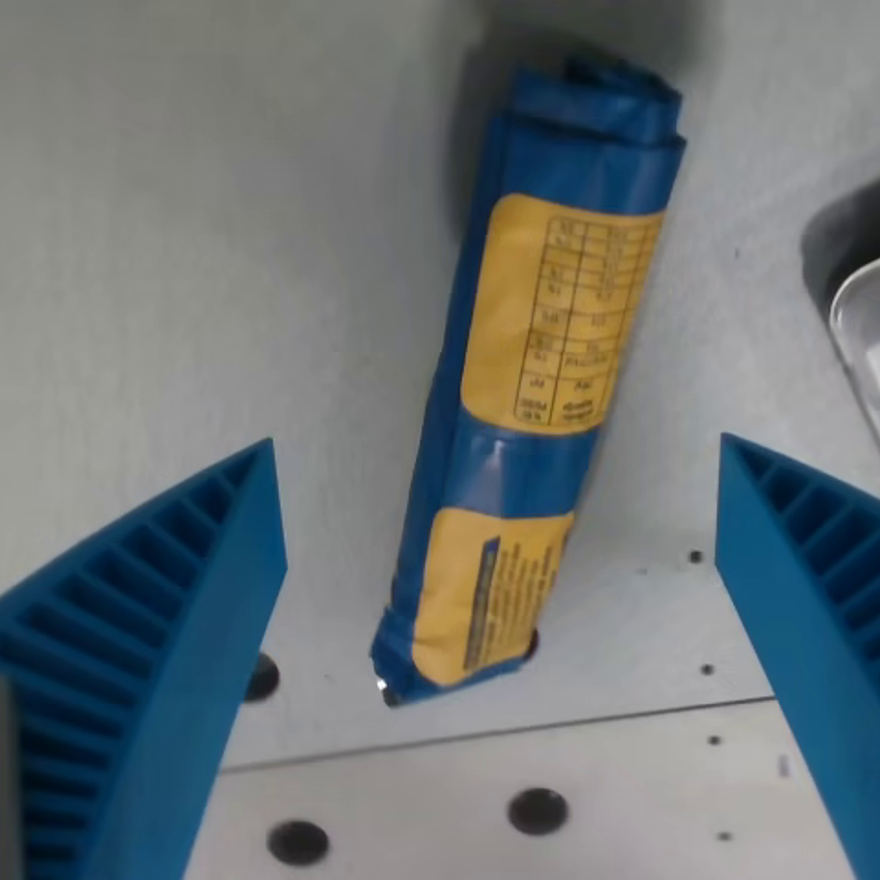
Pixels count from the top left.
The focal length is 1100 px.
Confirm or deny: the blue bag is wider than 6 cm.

no

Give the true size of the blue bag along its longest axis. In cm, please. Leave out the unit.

14.5

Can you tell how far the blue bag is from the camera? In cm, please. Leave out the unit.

22.8

